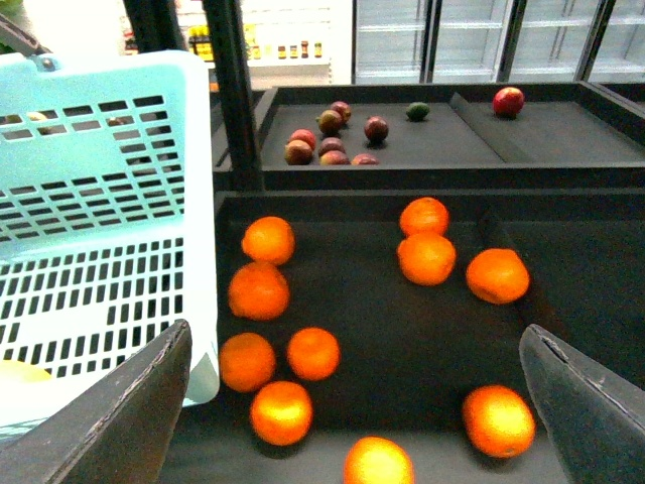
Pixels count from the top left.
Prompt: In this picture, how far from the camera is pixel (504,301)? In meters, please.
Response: 0.637 metres

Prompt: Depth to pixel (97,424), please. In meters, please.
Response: 0.066 metres

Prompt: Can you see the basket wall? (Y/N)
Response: Y

